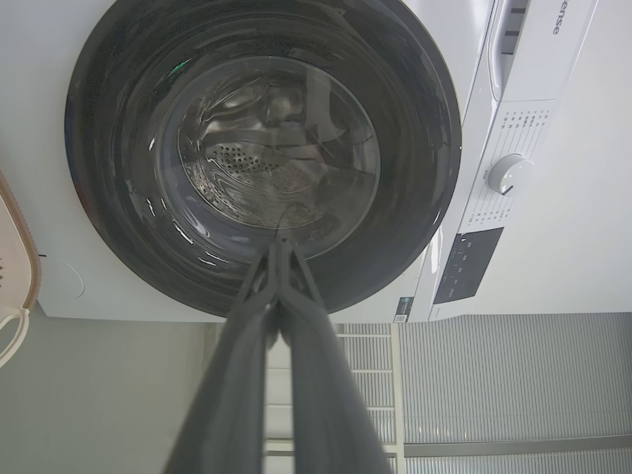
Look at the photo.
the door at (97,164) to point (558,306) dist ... 870 mm.
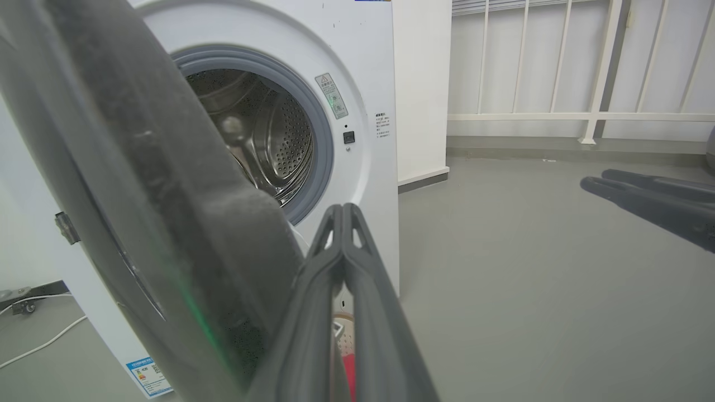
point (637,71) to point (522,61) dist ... 601 mm.
